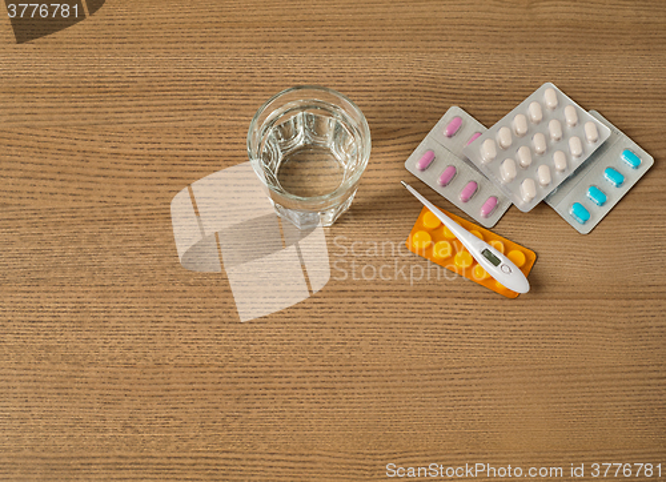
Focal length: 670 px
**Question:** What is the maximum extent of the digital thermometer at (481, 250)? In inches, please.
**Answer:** around 4.7 in

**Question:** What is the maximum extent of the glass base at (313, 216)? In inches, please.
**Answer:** around 2.0 in

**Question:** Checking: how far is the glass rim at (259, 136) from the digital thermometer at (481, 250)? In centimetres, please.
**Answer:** around 17.7 cm

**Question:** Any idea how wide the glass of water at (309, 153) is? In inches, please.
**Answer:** around 3.5 in

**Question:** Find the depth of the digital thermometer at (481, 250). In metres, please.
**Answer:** around 0.479 m

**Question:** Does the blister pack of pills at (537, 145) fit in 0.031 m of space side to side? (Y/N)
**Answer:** N

